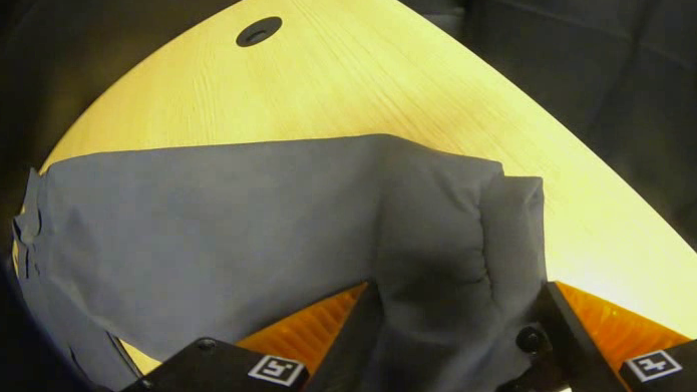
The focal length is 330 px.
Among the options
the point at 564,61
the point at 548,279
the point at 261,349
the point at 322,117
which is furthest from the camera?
the point at 564,61

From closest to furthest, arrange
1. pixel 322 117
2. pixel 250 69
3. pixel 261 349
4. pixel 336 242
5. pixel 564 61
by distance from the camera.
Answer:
pixel 261 349 < pixel 336 242 < pixel 322 117 < pixel 250 69 < pixel 564 61

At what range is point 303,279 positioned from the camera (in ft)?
0.523

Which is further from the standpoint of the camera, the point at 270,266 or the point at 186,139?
the point at 186,139

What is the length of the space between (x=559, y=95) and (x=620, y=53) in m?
0.134

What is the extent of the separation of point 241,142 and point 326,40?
0.419 ft

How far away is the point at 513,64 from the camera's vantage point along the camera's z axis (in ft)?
1.381

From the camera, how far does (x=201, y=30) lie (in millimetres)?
363

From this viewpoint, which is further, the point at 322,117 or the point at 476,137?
the point at 322,117

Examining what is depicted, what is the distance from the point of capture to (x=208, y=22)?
0.371 meters

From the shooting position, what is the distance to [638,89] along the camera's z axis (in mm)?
286

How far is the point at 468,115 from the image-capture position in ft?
0.587

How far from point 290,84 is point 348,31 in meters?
0.081

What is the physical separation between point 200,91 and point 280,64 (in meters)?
0.090

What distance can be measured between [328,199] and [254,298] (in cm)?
7.5

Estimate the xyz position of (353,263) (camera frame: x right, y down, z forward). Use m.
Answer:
(0.001, 0.037, 0.157)

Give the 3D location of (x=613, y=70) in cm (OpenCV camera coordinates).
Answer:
(35.5, -19.5, 29.9)

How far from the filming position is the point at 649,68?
0.825 ft

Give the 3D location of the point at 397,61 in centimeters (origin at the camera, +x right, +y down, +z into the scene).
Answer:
(3.2, -11.3, 21.9)

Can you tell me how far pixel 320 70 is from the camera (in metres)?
0.237

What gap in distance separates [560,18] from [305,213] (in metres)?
0.432

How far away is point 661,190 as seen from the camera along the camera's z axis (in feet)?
1.139

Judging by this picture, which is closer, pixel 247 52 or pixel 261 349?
pixel 261 349
